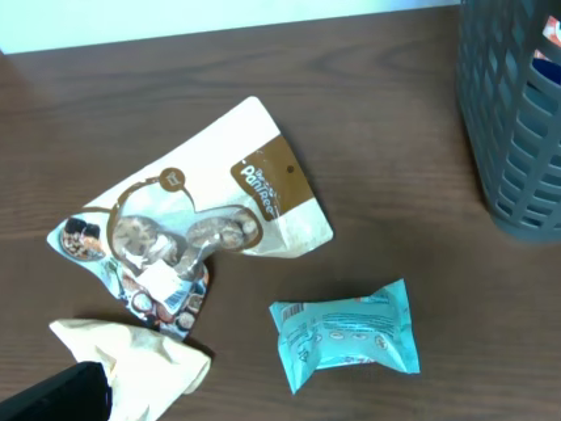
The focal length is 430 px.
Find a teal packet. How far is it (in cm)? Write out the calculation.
Pixel: (349, 332)
Endpoints: (280, 349), (410, 326)
Size in the image = sqrt((410 - 280)^2 + (349 - 326)^2) = 132 px
Actual size: about 11.0 cm
Depth = focal length * actual size / size in the image = 430 * 11.0 / 132 = 35.8 cm
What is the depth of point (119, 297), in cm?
39.3
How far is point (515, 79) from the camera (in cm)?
26.3
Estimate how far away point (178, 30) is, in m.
0.643
